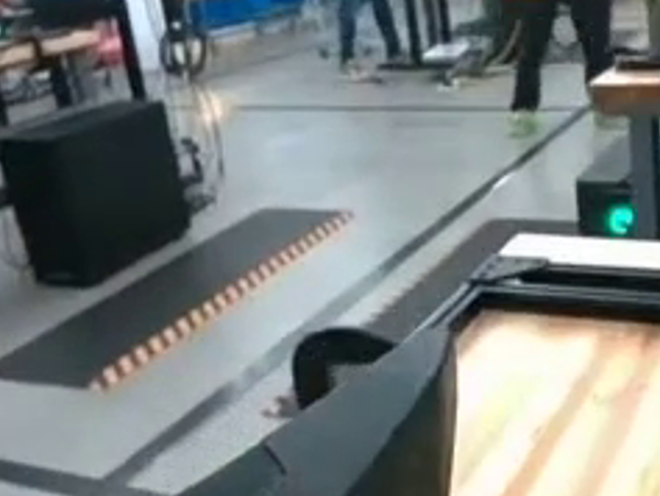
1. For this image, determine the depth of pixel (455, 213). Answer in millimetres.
3529 millimetres.
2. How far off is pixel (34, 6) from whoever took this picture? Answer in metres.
4.159 metres.
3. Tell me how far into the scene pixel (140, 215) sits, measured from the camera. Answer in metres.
3.646 metres.
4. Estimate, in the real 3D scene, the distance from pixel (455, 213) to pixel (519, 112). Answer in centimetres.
152.1 centimetres.
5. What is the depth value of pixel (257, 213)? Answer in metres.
3.955 metres.
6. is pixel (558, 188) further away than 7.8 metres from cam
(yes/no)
No.
